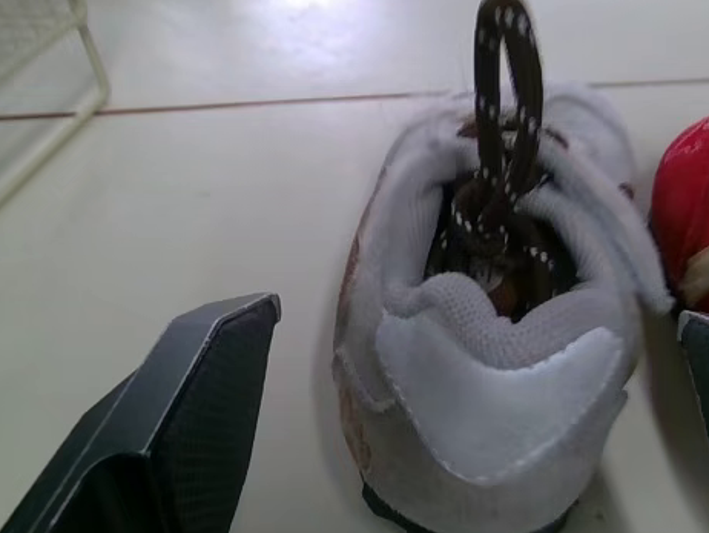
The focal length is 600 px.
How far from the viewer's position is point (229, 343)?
0.276 ft

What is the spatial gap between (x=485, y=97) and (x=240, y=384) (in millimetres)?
63

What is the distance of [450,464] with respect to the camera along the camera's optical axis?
9.3cm

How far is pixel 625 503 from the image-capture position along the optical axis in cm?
11.3

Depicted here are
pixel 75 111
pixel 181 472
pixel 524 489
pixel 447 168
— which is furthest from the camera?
pixel 75 111

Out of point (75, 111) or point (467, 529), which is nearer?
point (467, 529)

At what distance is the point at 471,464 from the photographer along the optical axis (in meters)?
0.091

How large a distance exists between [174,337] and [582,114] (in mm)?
128

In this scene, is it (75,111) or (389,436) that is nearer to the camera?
(389,436)

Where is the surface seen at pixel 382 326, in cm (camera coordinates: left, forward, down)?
(-0.5, 10.1, 1.0)

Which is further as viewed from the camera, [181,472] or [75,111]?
[75,111]

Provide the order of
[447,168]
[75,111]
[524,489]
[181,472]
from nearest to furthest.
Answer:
1. [181,472]
2. [524,489]
3. [447,168]
4. [75,111]

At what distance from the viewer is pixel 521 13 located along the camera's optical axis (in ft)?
0.317

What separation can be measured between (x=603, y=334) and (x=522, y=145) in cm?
3.5

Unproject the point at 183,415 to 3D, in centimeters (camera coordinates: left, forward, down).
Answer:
(1.9, 6.7, 1.7)

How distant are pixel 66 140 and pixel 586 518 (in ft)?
0.776

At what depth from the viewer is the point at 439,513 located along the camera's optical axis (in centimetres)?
10.1

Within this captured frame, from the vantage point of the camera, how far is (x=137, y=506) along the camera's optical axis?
2.51 inches

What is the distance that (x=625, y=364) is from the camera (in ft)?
0.293

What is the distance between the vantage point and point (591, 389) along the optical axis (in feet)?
0.283

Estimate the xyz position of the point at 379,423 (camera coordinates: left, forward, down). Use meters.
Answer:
(-0.004, 0.100, 0.026)
